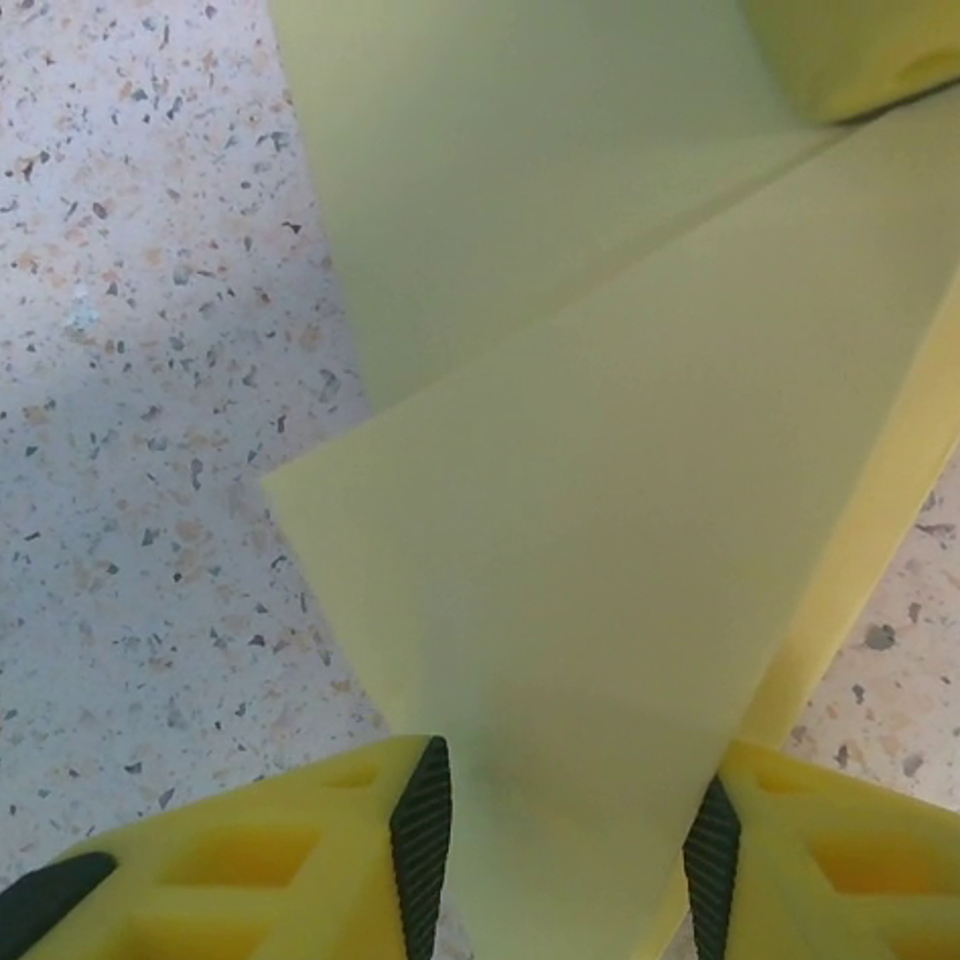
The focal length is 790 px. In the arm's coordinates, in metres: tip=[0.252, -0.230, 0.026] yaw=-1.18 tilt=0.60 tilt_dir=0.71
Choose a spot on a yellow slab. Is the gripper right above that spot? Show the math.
Yellow slab: at (506, 151)
Where the gripper would land: (589, 747)
Error right in the image ≈ -0.012 m
Error up in the image ≈ 0.086 m
Image right, in the arm's axes = (cos(yaw), sin(yaw)) = (cos(-1.18), sin(-1.18)) = (0.381, -0.925)
Image up, in the arm's axes = (-sin(yaw), cos(yaw)) = (0.925, 0.381)
Move = error right * image right + error up * image up = -0.012 * (0.381, -0.925) + 0.086 * (0.925, 0.381) = (0.075, 0.044) m
Goal = tip + move = (0.252, -0.230) + (0.075, 0.044) = (0.327, -0.186) m
Length of the move = sqrt(0.075^2 + 0.044^2) = 0.087 m
Lined up (within 0.02 m)? 0.087 >= 0.02, so no
